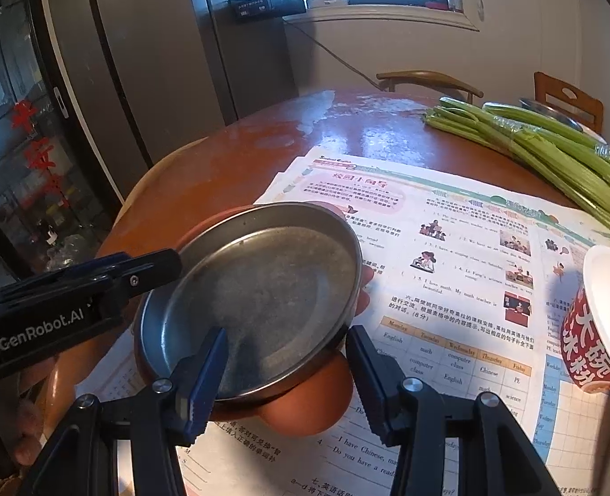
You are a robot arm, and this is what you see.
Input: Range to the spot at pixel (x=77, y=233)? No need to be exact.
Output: 1230 millimetres
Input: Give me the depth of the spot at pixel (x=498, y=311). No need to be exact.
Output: 154 millimetres
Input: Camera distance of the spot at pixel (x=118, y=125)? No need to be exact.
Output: 941 millimetres
